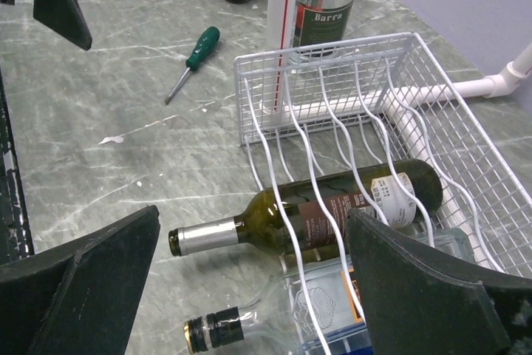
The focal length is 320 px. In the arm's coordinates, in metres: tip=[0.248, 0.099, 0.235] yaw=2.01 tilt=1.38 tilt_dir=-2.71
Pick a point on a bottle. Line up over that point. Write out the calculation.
Bottle: at (256, 227)
Going straight down, the gripper lands at: (249, 295)
Offset right in the image ≈ 0.005 m
Offset up in the image ≈ 0.056 m
Image right, in the arm's axes = (cos(yaw), sin(yaw)) = (cos(2.01), sin(2.01)) = (-0.425, 0.905)
Image up, in the arm's axes = (-sin(yaw), cos(yaw)) = (-0.905, -0.425)
Move = offset right × image right + offset up × image up = 0.005 × (-0.425, 0.905) + 0.056 × (-0.905, -0.425) = (-0.053, -0.019) m
New position = tip + move = (0.248, 0.099) + (-0.053, -0.019) = (0.195, 0.080) m
Distance to move = √((-0.053)² + (-0.019)²) = 0.056 m
Lined up already (within 0.02 m)? 0.056 ≥ 0.02, so no
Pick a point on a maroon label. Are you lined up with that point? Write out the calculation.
Maroon label: at (338, 203)
Going straight down, the gripper lands at: (249, 295)
Offset right in the image ≈ 0.087 m
Offset up in the image ≈ 0.075 m
Image right, in the arm's axes = (cos(yaw), sin(yaw)) = (cos(2.01), sin(2.01)) = (-0.425, 0.905)
Image up, in the arm's axes = (-sin(yaw), cos(yaw)) = (-0.905, -0.425)
Move = offset right × image right + offset up × image up = 0.087 × (-0.425, 0.905) + 0.075 × (-0.905, -0.425) = (-0.105, 0.047) m
New position = tip + move = (0.248, 0.099) + (-0.105, 0.047) = (0.143, 0.146) m
Distance to move = √((-0.105)² + 0.047²) = 0.115 m
Lined up (within 0.02 m)? 0.115 ≥ 0.02, so no
